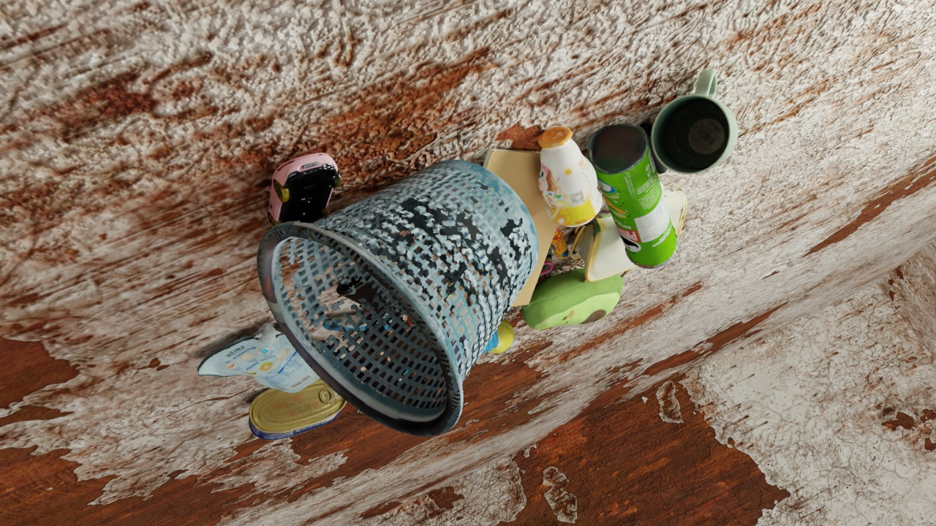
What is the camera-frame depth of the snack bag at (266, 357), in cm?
87.6
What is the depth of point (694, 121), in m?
0.71
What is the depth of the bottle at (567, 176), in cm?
72.6
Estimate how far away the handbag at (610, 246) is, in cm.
96.2
